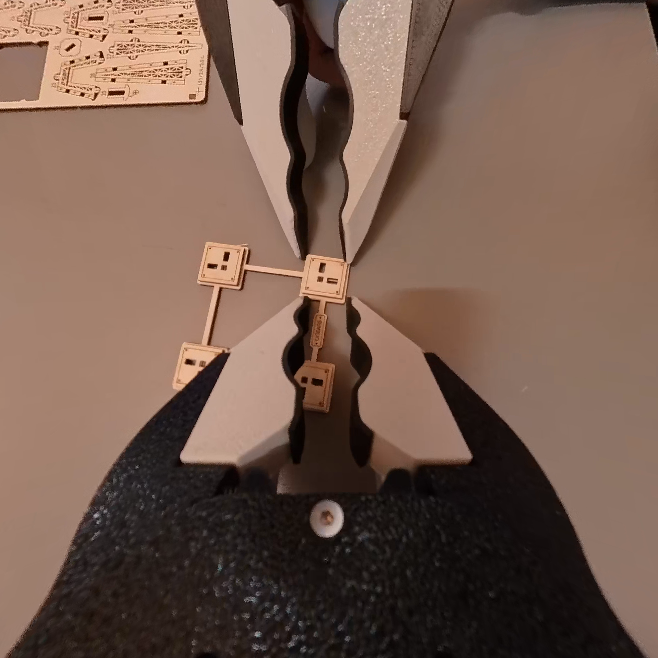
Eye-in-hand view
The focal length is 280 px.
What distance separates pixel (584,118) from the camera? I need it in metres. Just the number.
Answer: 0.170
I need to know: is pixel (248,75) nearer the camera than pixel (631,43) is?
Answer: yes
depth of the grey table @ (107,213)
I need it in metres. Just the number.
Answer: 0.168
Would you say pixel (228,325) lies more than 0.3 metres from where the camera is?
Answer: no
